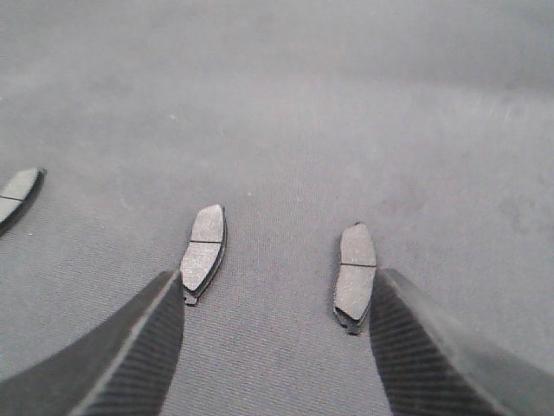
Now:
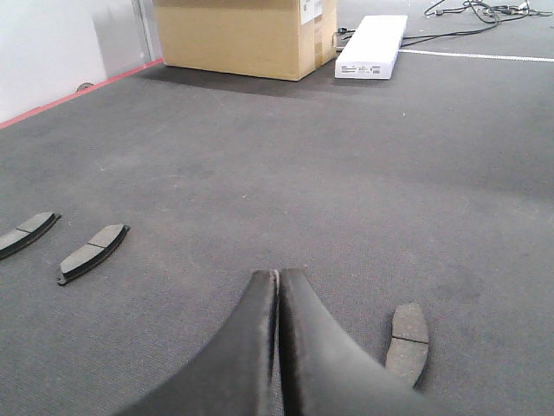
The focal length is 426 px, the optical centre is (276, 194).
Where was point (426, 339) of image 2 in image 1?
[373, 262]
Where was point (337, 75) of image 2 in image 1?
out of view
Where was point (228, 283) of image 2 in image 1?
[168, 225]
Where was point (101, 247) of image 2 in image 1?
[18, 200]
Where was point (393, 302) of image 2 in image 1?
[340, 225]
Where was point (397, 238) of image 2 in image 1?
[341, 150]
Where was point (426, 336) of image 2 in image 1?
[373, 259]
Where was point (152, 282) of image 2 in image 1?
[85, 234]
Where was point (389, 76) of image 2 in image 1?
out of view
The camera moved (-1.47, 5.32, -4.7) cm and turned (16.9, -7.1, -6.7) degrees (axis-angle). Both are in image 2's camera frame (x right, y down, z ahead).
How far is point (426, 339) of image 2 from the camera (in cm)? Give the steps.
In image 1: (373, 262)
Lens distortion: small
Without the rotation = (373, 262) rotated by (-16.9, 7.1, 6.7) degrees = (426, 423)
Parallax in y = 423 - 339 = 84 px
Pixels from centre = 423 - 194 = 229 px
Depth = (focal length · move down - pixels from centre · move ahead) / parallax = (426 · 5.32 - 229 · (-4.7)) / 84 = (2266.32 - (-1076.3)) / 84 = 3342.62 / 84 = 39.8 cm
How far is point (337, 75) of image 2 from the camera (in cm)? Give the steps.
In image 1: out of view, so can't triangulate
Depth ≈ 109.6 cm
